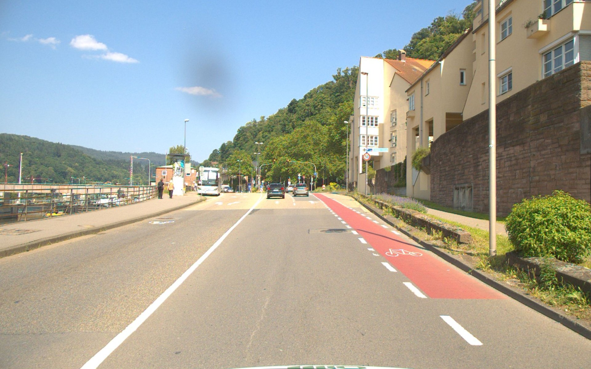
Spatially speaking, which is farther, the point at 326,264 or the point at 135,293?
the point at 326,264

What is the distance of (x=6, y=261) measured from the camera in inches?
395

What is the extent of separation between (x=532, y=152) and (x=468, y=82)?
2108 centimetres

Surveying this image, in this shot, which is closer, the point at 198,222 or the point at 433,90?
the point at 198,222

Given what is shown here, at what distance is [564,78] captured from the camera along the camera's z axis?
14.0 meters

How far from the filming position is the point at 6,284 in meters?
7.78

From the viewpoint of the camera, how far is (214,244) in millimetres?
12480

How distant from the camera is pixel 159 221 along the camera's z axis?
20.8 m

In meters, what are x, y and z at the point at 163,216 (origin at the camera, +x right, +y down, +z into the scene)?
(-6.80, 1.63, 24.73)

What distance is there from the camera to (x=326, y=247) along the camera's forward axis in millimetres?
11506

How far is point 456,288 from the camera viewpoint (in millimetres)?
7323

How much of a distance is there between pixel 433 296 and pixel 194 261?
498 cm

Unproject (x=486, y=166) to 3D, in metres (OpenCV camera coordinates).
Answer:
(7.51, -0.59, 20.00)

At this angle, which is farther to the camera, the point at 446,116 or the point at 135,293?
the point at 446,116

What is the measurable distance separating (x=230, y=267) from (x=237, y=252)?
187cm

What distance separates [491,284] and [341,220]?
12.2m

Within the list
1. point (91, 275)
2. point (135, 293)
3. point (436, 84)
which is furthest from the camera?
point (436, 84)

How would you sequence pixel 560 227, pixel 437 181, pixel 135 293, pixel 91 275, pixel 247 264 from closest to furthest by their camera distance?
pixel 135 293 → pixel 560 227 → pixel 91 275 → pixel 247 264 → pixel 437 181

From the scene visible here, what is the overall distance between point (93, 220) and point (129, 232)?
10.1 feet

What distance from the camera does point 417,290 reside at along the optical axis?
721 cm

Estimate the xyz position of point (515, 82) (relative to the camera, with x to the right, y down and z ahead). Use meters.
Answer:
(10.42, -4.58, 24.09)

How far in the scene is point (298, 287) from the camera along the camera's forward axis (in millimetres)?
7353

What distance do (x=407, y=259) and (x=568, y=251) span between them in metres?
3.25
